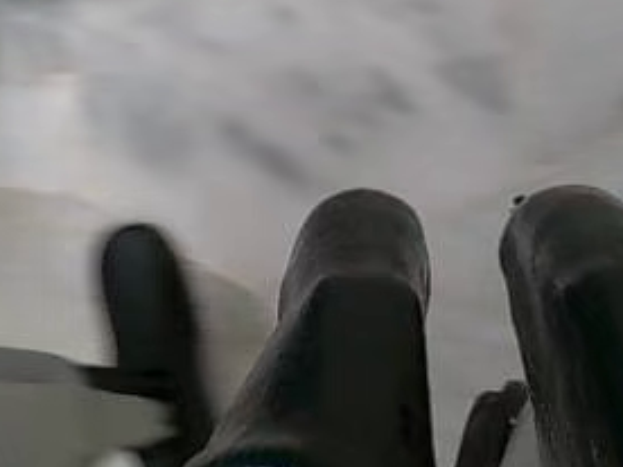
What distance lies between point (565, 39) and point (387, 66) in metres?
0.12

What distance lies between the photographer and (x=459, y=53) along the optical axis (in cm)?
59.6

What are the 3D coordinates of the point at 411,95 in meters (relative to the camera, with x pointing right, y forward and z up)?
(0.067, 0.605, 0.093)

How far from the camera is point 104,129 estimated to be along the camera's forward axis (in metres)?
0.66

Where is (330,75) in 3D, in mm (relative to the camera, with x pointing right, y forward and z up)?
(13, 617, 109)

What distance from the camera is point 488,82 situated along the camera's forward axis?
59.2cm

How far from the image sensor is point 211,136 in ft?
2.10

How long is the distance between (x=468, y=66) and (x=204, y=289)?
24.1 cm

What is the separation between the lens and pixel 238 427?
0.216 ft

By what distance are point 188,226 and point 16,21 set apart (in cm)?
21.5

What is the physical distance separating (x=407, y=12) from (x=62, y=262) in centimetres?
31.1

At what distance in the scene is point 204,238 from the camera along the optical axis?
648mm

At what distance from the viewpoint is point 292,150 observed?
62.8 cm

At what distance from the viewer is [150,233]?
0.53 m

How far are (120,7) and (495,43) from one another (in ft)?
0.89

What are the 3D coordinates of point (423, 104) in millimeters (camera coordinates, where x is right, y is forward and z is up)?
(74, 604, 86)

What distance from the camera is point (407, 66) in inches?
23.80
